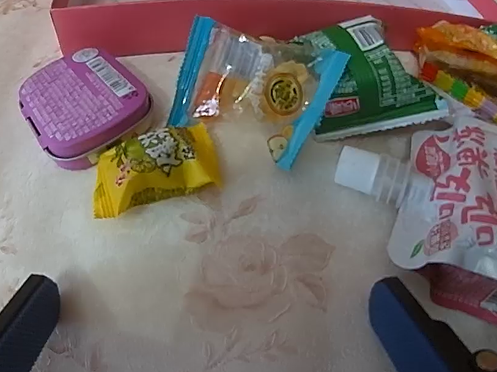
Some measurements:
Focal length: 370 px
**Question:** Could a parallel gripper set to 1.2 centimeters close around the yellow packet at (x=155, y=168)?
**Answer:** no

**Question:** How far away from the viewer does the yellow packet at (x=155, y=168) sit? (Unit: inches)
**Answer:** 4.7 inches

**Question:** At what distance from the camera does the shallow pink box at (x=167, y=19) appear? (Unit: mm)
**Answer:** 164 millimeters

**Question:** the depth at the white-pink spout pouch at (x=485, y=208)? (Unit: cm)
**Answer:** 9.3 centimeters

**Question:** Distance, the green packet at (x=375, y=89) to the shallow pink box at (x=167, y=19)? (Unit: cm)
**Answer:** 9.8 centimeters

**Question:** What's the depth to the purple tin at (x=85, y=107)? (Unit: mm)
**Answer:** 136 millimeters

